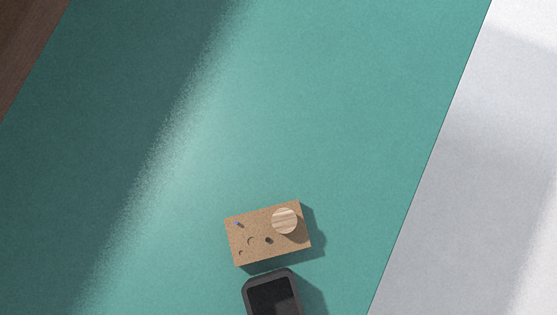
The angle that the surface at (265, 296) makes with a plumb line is 90 degrees.
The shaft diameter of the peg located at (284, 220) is 4 cm.
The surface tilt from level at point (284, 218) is 0 degrees.
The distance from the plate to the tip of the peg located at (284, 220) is 4 cm.
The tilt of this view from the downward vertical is 10 degrees.
